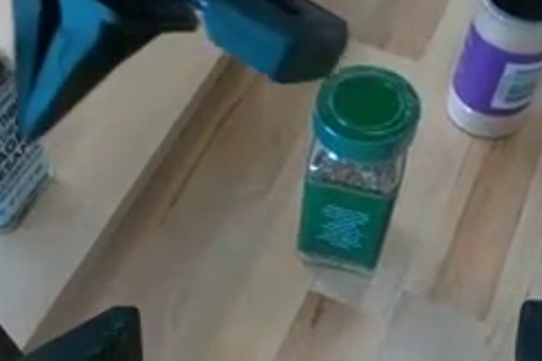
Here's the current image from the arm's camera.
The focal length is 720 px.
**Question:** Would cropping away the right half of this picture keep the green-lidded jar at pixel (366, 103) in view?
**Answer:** no

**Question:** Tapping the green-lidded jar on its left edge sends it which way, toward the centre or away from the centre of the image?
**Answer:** away from the centre

